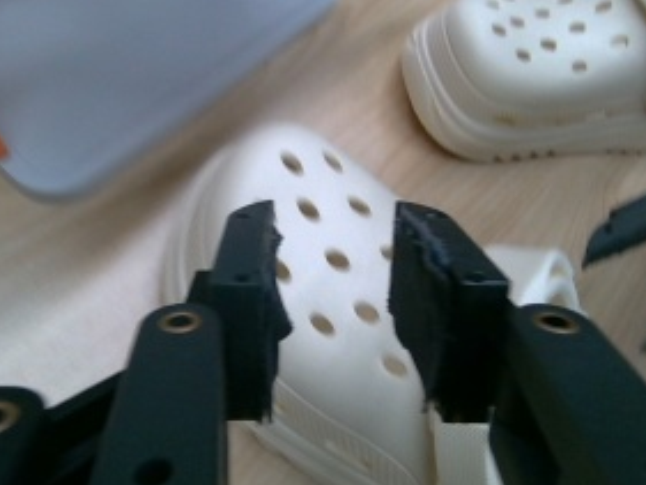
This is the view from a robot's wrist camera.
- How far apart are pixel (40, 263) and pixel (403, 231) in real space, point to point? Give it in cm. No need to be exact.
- roughly 17 centimetres
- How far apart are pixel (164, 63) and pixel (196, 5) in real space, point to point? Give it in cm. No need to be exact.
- roughly 5 centimetres
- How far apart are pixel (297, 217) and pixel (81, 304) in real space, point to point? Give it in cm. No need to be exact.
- roughly 10 centimetres
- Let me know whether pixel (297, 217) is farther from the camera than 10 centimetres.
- yes
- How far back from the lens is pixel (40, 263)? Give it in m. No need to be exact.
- roughly 0.21 metres
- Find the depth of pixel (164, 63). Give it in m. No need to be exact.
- roughly 0.26 metres
